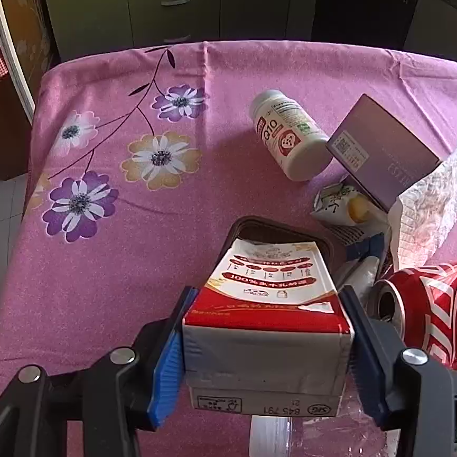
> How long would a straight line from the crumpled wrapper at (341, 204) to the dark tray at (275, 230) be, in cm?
4.8
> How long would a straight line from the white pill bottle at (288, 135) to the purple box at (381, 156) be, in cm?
7.4
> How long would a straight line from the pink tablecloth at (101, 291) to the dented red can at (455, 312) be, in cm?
23.0
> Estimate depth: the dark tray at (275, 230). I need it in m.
0.218
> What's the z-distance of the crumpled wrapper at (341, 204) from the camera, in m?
0.216
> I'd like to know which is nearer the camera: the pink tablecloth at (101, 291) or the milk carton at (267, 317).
milk carton
